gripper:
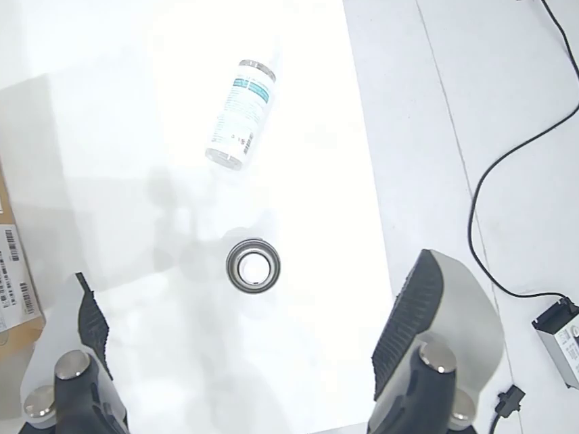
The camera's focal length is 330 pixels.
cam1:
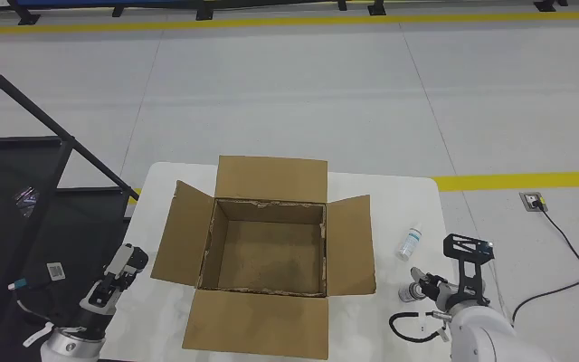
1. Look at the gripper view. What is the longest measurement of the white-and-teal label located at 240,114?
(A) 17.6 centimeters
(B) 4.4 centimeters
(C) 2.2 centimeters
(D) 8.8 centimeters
D
